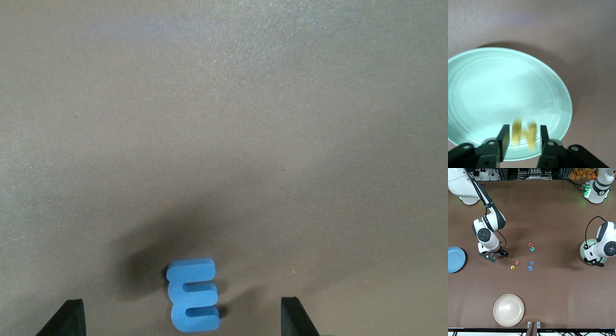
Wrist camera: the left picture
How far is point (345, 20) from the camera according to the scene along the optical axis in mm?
156

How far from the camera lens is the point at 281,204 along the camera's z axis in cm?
16.6

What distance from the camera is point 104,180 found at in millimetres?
156

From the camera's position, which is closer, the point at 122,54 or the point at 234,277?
the point at 122,54

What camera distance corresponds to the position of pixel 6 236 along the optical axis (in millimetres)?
156

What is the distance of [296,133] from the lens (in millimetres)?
161

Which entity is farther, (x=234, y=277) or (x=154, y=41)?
(x=234, y=277)

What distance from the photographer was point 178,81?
15.3cm

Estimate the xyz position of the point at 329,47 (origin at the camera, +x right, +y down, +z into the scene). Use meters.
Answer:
(0.048, -0.055, 0.157)

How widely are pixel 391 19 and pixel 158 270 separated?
6.36 inches

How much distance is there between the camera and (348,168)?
16.6cm

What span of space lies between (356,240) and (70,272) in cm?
14.7

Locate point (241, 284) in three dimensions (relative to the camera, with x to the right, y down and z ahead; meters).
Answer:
(0.009, 0.061, 0.170)

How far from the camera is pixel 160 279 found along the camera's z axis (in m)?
0.166

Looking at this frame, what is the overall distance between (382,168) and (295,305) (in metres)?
0.080

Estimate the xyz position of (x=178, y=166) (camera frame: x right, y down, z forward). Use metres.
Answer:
(-0.022, -0.001, 0.158)

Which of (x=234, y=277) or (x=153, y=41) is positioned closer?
(x=153, y=41)

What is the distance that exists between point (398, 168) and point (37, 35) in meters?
0.180

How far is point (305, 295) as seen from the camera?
17.4 cm

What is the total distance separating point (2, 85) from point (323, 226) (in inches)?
6.54

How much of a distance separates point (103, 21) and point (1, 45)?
0.046m
